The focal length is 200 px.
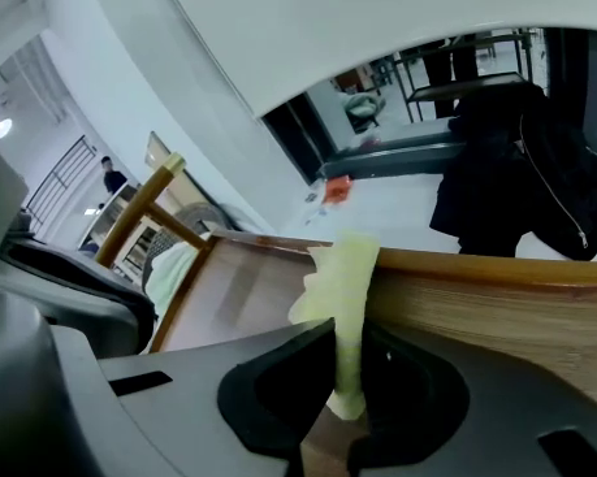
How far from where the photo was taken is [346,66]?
31.7cm

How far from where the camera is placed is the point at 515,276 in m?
0.054

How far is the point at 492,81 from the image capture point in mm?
517

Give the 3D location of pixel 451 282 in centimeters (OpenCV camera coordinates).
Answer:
(7.8, 2.5, 8.2)

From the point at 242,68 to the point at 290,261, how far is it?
0.601 meters

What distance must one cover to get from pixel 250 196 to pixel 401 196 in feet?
1.598

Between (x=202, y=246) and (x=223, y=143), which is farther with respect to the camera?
(x=223, y=143)

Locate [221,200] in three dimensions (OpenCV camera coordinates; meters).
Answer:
(-0.337, -0.159, 0.856)

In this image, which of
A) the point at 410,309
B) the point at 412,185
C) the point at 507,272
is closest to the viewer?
the point at 507,272

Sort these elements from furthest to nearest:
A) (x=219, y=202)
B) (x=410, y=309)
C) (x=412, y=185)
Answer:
(x=219, y=202) → (x=412, y=185) → (x=410, y=309)

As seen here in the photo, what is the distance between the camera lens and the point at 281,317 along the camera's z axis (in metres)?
0.152

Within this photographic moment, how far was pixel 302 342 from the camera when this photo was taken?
8.2 centimetres

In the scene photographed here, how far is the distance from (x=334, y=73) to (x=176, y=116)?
17.49 inches

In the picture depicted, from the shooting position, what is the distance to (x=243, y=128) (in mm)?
606

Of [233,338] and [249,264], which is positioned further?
[249,264]

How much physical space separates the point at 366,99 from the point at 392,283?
4.488 feet

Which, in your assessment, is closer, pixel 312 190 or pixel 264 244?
pixel 264 244

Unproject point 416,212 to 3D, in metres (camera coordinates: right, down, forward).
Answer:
(0.300, -0.065, 0.441)

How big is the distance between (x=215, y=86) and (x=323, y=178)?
20.24 inches

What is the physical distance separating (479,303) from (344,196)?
620 mm

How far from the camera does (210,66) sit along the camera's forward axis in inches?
19.18

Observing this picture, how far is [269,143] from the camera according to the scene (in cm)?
67.8

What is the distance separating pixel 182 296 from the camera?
0.291 metres
